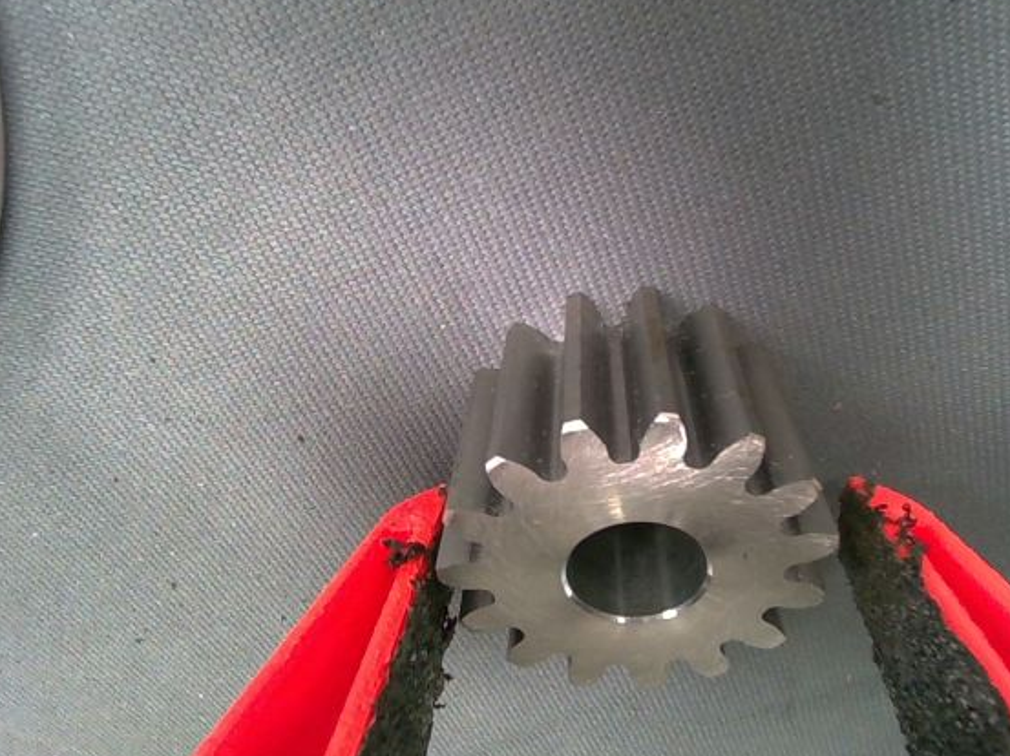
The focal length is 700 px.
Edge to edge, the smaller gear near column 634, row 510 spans 4.2 centimeters.
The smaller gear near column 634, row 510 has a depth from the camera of 7.1 centimeters.
